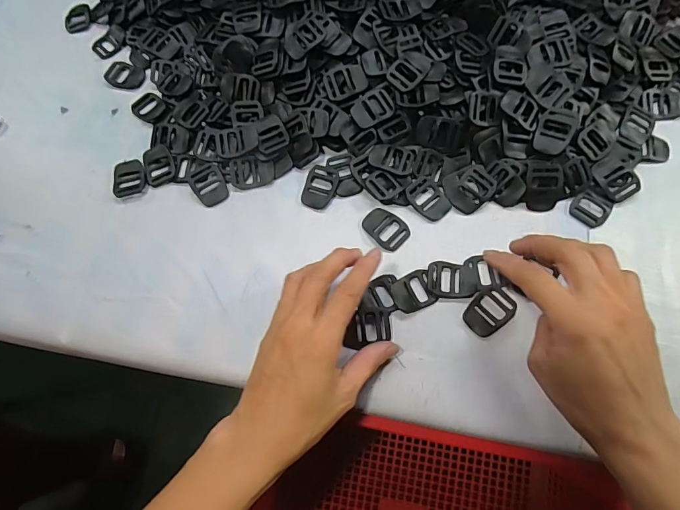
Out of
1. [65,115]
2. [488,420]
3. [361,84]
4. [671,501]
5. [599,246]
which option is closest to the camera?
[671,501]

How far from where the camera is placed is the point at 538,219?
0.340 metres

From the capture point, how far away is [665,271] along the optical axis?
324mm

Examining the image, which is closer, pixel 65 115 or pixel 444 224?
pixel 444 224

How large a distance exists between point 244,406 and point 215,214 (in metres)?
0.176

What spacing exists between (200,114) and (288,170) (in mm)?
100

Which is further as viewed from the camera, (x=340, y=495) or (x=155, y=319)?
(x=340, y=495)

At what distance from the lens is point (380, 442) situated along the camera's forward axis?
402 millimetres

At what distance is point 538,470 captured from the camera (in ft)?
1.267

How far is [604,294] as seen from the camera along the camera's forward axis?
0.231 metres

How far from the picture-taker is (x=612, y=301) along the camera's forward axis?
0.229 meters

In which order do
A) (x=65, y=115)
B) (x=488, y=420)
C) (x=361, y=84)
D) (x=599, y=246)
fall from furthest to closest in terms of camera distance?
(x=65, y=115), (x=361, y=84), (x=488, y=420), (x=599, y=246)

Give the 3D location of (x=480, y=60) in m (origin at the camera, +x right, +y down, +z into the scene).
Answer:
(0.124, -0.172, 0.356)

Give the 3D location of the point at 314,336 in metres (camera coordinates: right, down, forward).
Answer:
(-0.016, 0.050, 0.247)

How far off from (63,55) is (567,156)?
52.3 cm

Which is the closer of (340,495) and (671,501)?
(671,501)

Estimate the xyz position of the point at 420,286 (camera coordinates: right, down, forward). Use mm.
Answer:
(65, 25, 323)

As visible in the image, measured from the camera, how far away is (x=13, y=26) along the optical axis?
0.464 meters

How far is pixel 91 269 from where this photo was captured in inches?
13.60

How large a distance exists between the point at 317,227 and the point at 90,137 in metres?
0.251

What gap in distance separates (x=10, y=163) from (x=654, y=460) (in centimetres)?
54.7

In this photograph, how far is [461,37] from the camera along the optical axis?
0.365 metres

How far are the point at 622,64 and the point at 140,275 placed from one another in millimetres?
472
